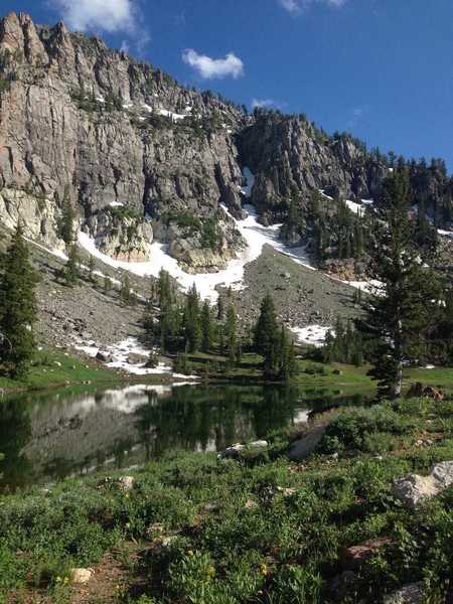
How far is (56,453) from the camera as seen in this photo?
2959 cm

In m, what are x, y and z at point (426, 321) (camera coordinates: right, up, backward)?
(17.67, -1.74, -36.81)

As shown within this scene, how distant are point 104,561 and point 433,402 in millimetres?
17782

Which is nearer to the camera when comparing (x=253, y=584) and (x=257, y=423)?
(x=253, y=584)

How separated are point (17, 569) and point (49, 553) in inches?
32.2

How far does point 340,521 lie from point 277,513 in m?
1.48

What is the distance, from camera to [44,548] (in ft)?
31.9

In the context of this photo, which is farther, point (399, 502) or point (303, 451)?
point (303, 451)

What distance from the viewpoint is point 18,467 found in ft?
83.5

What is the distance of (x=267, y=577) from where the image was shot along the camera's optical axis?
6.93 meters

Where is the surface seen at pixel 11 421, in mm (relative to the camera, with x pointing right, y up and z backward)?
(-20733, -11508, -40156)

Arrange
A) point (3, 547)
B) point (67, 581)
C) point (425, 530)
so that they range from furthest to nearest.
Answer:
point (3, 547), point (67, 581), point (425, 530)

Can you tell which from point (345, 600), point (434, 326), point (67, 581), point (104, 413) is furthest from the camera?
point (104, 413)

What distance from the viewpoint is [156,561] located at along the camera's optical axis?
843 cm

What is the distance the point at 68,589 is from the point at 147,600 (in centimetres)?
208

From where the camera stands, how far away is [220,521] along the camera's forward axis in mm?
9602

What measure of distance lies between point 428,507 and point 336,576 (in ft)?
6.88

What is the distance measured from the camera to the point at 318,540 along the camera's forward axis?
7762 mm

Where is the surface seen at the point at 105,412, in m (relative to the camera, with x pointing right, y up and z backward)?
(-14.09, -12.80, -48.34)

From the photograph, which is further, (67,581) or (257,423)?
(257,423)

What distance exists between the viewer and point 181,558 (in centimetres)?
809

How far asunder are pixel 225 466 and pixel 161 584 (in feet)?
31.4

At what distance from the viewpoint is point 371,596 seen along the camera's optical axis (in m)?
5.54
